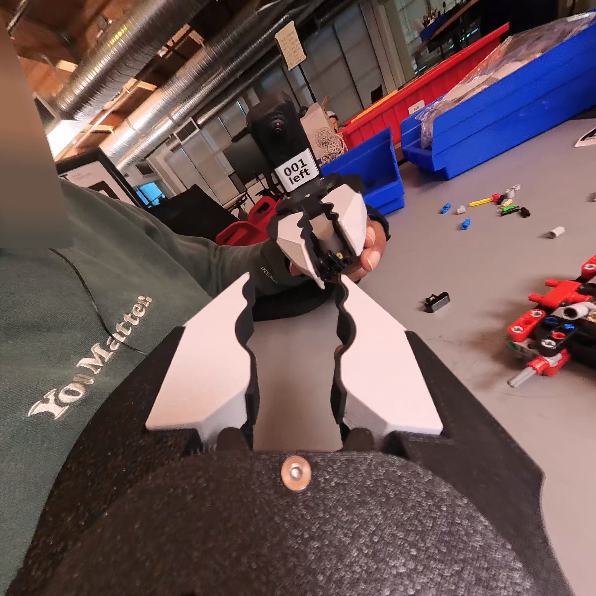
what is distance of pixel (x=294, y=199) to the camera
25 centimeters
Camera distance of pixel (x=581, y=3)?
346 centimeters
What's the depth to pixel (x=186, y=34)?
370 centimeters
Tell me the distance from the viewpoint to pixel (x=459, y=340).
19 centimeters
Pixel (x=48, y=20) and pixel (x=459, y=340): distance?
487 centimeters
